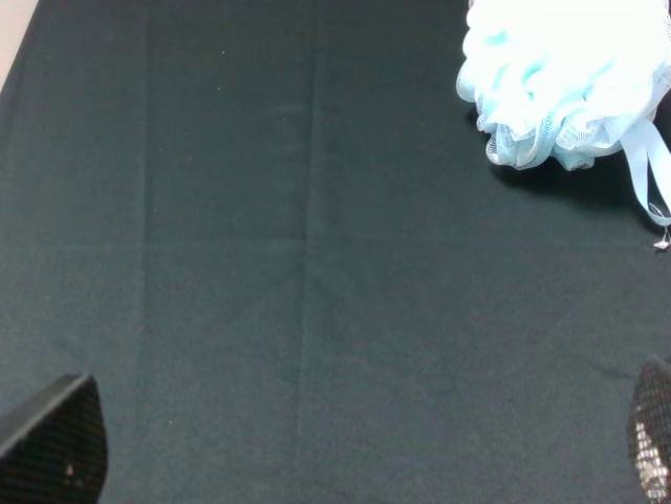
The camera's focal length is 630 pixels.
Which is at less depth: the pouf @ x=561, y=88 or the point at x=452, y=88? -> the pouf @ x=561, y=88
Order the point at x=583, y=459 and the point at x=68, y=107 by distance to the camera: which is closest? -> the point at x=583, y=459
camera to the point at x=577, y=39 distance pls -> ~365 millimeters
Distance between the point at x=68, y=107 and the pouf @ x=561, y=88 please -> ~327 millimeters
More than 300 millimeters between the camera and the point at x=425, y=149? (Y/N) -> Y
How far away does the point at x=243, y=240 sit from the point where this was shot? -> ~395 millimeters
